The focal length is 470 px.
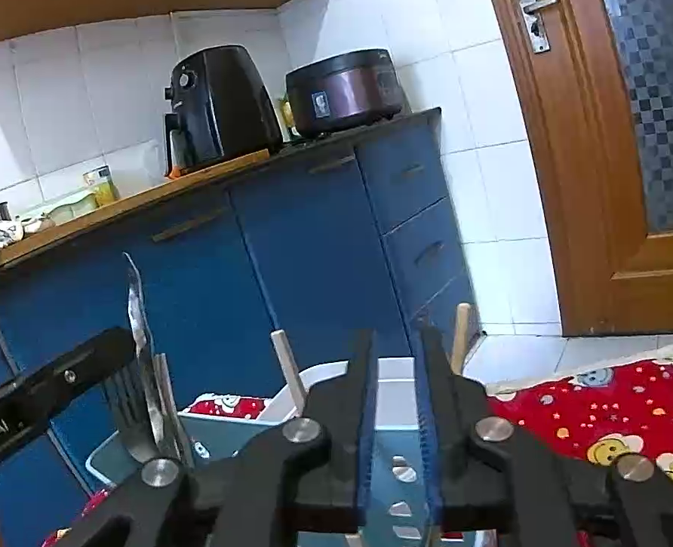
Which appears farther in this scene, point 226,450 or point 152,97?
point 152,97

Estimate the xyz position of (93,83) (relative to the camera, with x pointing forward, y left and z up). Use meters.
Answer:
(1.057, 0.678, 0.489)

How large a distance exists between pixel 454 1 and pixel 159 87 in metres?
0.897

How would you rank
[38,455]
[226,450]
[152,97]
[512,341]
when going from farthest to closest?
[512,341] → [152,97] → [38,455] → [226,450]

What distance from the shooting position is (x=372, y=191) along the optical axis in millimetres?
1119

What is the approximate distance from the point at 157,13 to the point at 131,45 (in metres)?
0.141

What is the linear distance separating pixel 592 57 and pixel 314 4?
0.960 m

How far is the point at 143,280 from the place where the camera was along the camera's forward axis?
689 mm

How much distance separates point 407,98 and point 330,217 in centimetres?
60.5

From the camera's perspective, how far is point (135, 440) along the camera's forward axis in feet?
0.761

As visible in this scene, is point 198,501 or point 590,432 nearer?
point 198,501

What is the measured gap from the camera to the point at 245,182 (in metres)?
0.838

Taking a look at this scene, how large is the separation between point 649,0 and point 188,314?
4.090 feet

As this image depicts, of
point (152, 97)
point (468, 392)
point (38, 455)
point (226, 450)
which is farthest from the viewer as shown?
point (152, 97)

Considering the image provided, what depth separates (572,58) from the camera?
0.986 meters

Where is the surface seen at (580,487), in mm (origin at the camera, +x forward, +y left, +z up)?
(65, -40, -38)

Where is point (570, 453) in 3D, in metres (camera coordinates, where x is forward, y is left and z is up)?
(0.278, -0.159, -0.132)

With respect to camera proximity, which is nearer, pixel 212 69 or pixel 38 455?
pixel 38 455

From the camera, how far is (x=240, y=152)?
39.93 inches

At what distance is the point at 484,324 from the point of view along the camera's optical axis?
1552 millimetres

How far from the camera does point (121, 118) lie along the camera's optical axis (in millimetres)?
1128

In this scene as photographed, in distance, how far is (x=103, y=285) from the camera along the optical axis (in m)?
0.638

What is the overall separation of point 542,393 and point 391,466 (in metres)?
0.201
